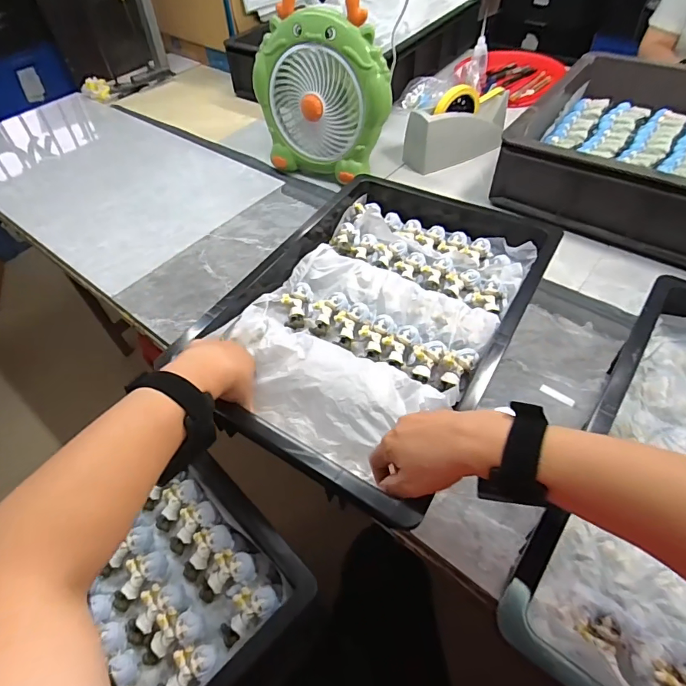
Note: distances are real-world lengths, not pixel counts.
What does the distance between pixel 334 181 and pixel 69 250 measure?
459 mm

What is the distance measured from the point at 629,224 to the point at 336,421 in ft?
1.604

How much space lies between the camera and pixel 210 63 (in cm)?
107.9

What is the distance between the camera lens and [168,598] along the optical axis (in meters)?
0.419

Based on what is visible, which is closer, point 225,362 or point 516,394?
point 225,362

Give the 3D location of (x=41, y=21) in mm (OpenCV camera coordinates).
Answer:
(-1010, -1076, 1384)

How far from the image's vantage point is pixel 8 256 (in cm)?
153.0

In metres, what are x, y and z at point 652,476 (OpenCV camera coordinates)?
(0.164, 0.071, 0.241)

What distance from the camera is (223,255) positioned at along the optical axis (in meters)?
0.652

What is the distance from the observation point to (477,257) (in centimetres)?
57.4

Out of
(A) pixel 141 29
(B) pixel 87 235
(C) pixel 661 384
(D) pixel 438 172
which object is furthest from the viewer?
(A) pixel 141 29

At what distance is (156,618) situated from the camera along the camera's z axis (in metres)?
0.409

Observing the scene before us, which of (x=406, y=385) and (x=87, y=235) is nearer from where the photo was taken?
(x=406, y=385)

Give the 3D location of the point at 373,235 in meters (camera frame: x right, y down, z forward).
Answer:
(0.041, -0.151, 0.606)

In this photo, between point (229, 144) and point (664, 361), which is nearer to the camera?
point (664, 361)

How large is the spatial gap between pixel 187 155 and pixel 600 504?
87.1cm

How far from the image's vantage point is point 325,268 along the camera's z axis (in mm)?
561

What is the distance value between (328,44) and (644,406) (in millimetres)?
618

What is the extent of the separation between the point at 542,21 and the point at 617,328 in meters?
1.518

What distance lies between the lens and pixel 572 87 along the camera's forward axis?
73.2 cm

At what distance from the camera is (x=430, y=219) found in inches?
25.56

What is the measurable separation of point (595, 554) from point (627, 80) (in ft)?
2.415

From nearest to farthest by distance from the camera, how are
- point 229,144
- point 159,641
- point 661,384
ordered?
point 159,641, point 661,384, point 229,144
